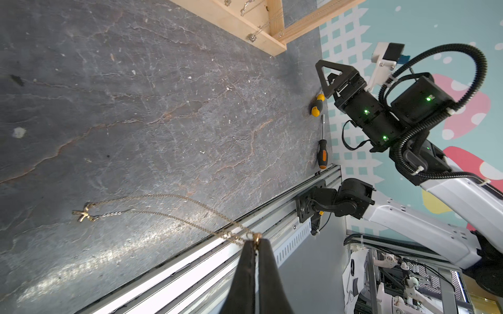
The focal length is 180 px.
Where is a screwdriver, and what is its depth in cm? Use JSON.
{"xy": [322, 154], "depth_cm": 57.6}
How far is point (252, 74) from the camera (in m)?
0.36
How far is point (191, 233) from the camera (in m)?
0.24
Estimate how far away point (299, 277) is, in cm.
44.5
